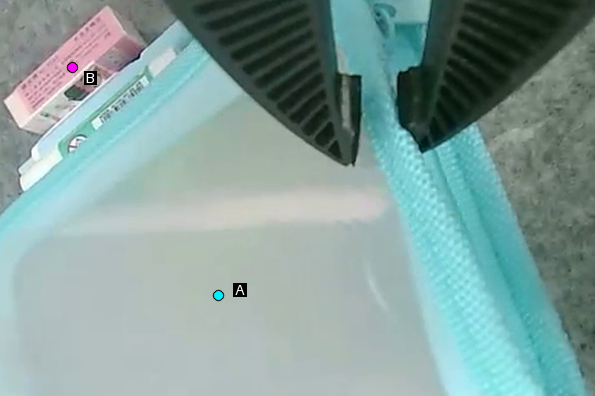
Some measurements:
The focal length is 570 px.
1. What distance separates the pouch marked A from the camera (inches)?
7.7
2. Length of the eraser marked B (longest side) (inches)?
2.4
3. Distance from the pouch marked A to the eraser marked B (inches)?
4.4
